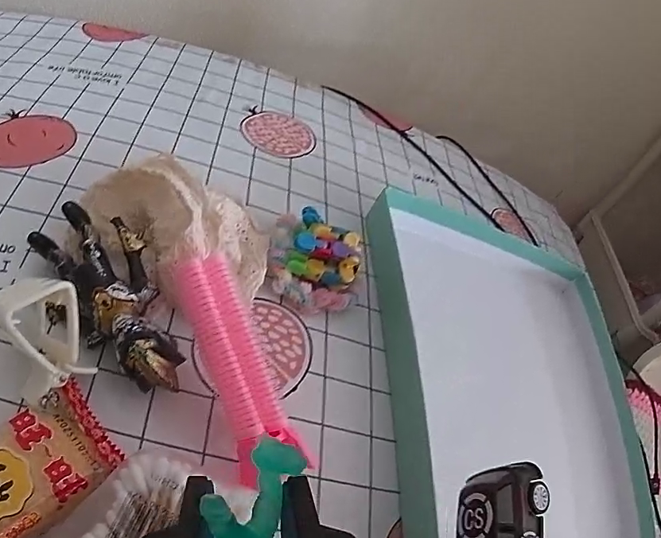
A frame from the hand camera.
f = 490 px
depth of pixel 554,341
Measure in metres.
I'd estimate 0.386 m.

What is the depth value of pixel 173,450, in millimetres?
About 198 mm.

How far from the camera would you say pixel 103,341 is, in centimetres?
Depth: 20.7 cm.

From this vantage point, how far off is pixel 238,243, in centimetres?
Estimated at 27.5 cm.

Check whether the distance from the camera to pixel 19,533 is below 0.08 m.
No.

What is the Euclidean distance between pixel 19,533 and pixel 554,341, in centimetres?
40.0 cm or so.

